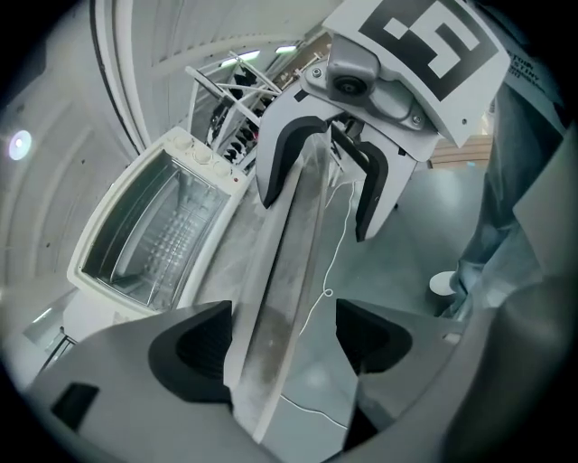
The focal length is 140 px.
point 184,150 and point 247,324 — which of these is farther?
point 184,150

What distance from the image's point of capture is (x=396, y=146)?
6.9 cm

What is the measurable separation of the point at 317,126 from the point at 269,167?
4.9 cm

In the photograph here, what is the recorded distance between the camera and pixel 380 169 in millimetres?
81

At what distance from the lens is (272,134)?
0.091 meters

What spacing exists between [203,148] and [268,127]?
31.0 cm

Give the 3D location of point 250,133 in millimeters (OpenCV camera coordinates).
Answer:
(-579, -1528, 1792)

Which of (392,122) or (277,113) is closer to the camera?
(392,122)

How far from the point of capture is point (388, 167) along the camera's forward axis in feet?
0.257

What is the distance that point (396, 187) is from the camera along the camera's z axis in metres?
0.083

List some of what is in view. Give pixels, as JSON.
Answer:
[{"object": "white shoe", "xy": [442, 284]}, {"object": "pale table", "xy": [281, 297]}, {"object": "wire rack", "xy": [230, 91]}, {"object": "white toaster oven", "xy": [153, 236]}]

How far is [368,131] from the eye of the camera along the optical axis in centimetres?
7.1

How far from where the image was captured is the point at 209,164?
0.977 feet

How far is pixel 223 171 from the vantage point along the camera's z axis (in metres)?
0.320

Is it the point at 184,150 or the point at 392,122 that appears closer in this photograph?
the point at 392,122

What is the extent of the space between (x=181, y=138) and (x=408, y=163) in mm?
425

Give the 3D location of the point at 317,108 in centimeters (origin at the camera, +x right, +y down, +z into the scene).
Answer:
(2.0, -8.4, 7.2)

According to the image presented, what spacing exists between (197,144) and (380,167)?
0.398m
